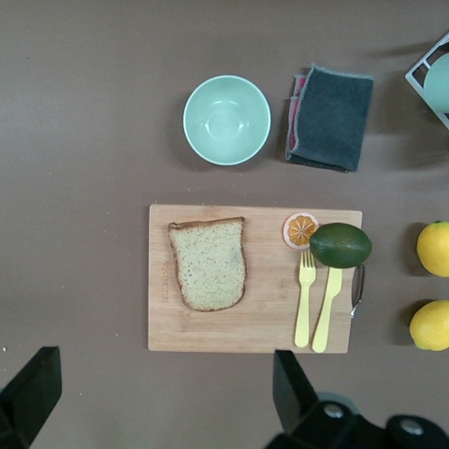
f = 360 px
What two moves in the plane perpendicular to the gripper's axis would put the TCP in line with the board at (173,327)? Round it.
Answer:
2 cm to the left; 15 cm down
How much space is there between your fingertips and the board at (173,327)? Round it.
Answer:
approximately 43 cm
